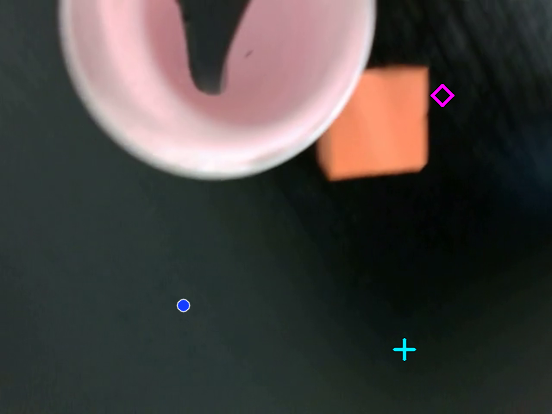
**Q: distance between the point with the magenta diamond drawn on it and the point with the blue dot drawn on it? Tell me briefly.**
Looks like 5.5 inches.

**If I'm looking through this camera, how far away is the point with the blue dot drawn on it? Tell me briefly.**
The camera is 9.0 inches from the point with the blue dot drawn on it.

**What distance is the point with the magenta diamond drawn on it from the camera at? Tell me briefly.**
Its depth is about 8.3 inches.

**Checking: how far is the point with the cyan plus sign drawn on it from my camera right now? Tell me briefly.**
Its depth is about 9.5 inches.

